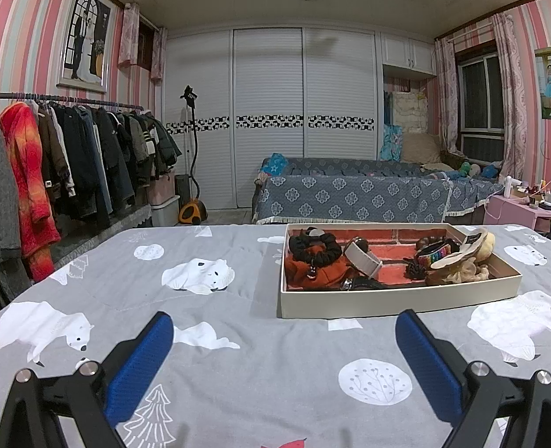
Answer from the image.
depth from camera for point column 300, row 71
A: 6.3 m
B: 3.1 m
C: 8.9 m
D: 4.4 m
B
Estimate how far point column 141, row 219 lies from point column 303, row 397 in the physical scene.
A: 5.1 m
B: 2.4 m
B
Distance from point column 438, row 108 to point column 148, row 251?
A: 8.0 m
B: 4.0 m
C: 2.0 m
B
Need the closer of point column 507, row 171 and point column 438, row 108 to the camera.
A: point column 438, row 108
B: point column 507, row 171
B
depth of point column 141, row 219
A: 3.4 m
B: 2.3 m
B
